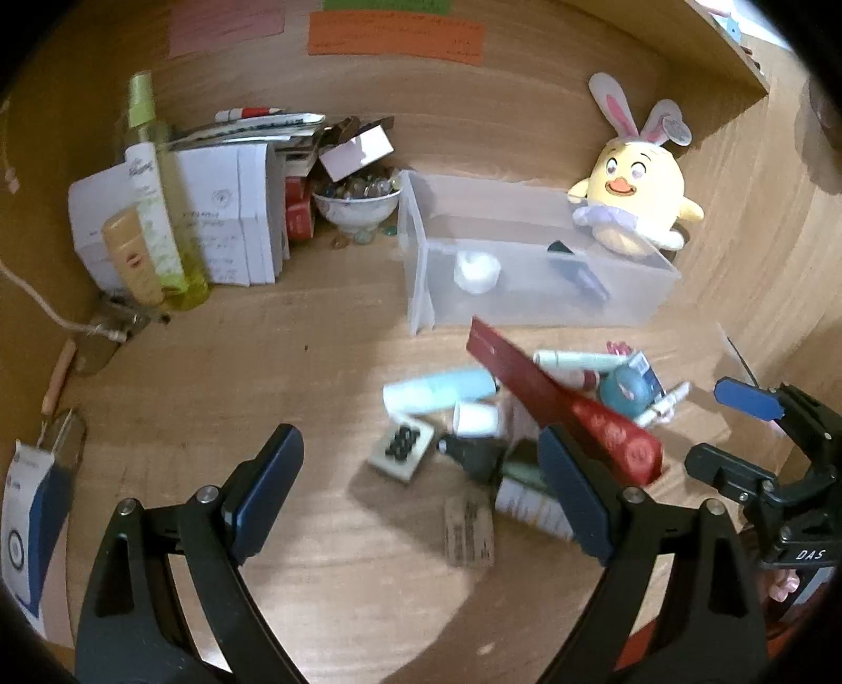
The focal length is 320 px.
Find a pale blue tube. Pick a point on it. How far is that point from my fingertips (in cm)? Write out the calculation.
Where the fingertips would meet: pixel (419, 424), depth ~ 13.1 cm
Pale blue tube: pixel (442, 390), depth ~ 19.7 cm
Ahead = object depth - fingertip depth = 19.7 - 13.1 = 6.6 cm
Right of the fingertips ~ 1.4 cm
Down from the fingertips ~ -0.4 cm
Straight-line distance = sqrt(ahead**2 + right**2 + down**2) = sqrt(6.6**2 + 1.4**2 + (-0.4)**2) = 6.8 cm
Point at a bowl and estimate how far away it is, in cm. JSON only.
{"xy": [352, 217], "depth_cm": 31.5}
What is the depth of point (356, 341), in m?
0.238
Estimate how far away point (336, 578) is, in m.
0.124
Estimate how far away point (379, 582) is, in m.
0.125
